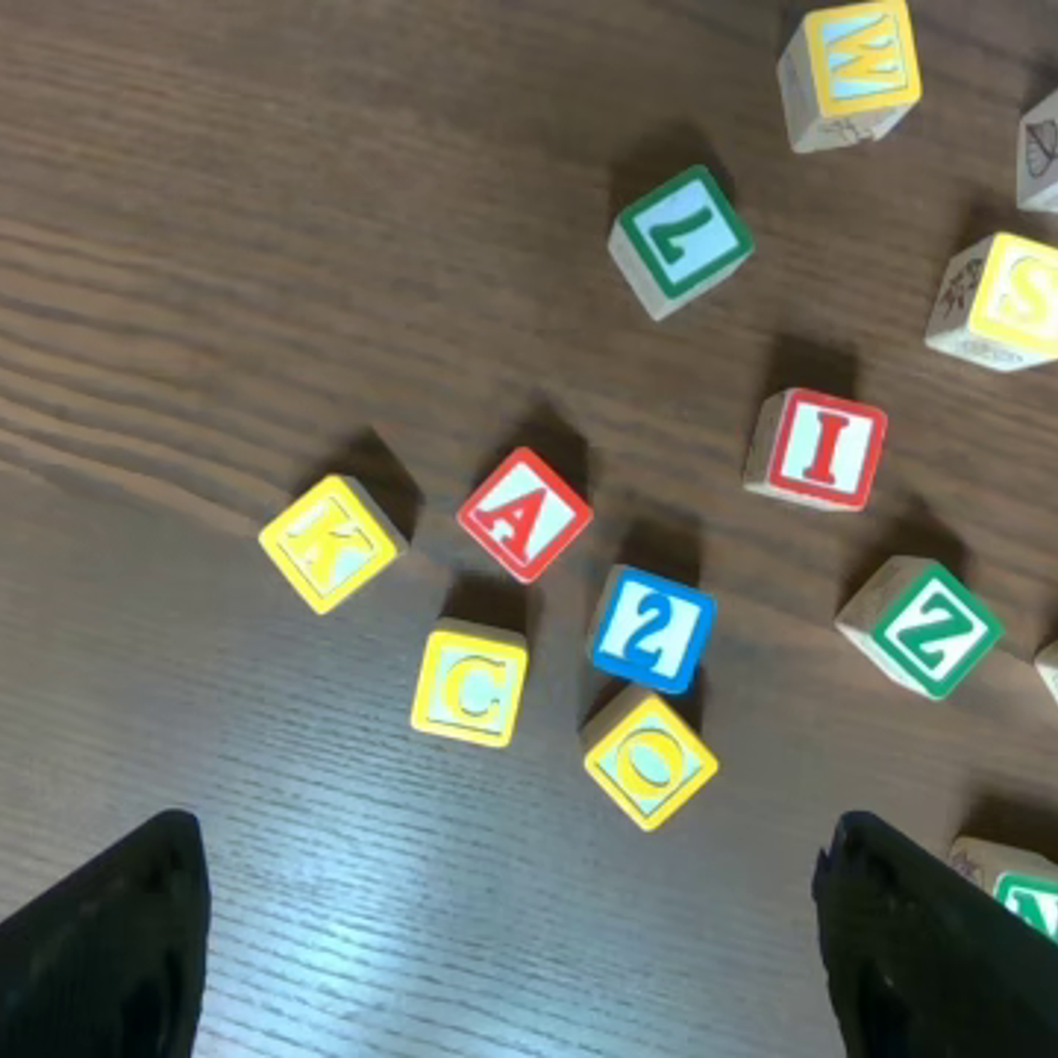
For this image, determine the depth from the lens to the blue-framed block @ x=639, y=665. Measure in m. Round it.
0.28
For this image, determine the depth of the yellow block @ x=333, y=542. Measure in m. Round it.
0.28
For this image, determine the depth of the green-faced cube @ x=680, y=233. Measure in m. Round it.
0.27
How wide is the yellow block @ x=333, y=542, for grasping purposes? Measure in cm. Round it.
3
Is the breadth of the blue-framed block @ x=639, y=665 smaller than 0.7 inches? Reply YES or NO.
NO
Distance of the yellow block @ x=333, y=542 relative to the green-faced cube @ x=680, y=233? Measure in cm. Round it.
13
